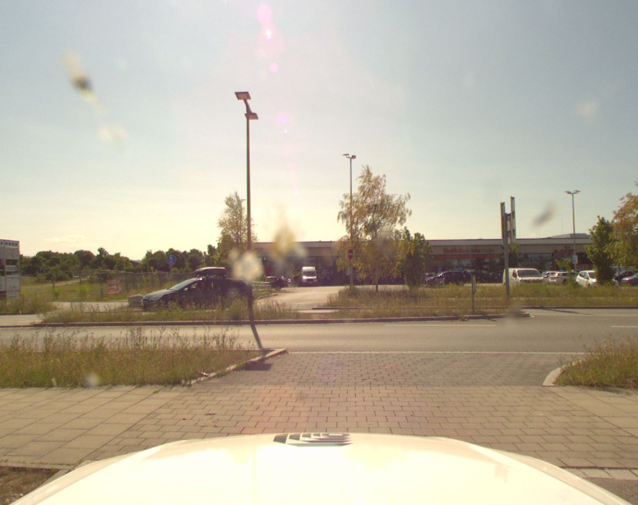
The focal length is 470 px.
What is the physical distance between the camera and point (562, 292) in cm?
2126

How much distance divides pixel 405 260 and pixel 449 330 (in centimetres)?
1593

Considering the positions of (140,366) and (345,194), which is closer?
(140,366)

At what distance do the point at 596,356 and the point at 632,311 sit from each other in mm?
12969

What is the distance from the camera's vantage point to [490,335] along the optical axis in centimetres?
1107

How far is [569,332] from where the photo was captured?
11.6 metres

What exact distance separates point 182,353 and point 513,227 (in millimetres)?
17459

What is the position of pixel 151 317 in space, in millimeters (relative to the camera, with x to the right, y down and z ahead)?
(-5353, 2045, 14668)

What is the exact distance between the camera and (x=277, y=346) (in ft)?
33.1

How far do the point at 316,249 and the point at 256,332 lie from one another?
62.3 metres

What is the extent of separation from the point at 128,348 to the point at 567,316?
530 inches

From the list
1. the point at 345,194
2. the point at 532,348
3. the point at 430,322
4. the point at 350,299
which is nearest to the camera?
the point at 532,348

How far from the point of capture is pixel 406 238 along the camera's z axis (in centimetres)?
3397

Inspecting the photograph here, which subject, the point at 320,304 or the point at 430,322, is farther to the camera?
the point at 320,304

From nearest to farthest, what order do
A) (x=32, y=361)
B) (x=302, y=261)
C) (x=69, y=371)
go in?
(x=69, y=371)
(x=32, y=361)
(x=302, y=261)

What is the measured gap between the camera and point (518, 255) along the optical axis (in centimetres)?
6768

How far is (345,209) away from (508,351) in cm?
2195

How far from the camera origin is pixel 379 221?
1098 inches

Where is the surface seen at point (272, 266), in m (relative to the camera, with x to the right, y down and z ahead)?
(-7.37, 2.30, 73.99)

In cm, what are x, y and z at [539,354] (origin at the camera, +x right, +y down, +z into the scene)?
(408, 186, 876)

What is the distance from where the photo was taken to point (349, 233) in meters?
29.3

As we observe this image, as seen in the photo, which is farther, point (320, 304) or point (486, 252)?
point (486, 252)

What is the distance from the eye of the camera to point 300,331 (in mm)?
12251
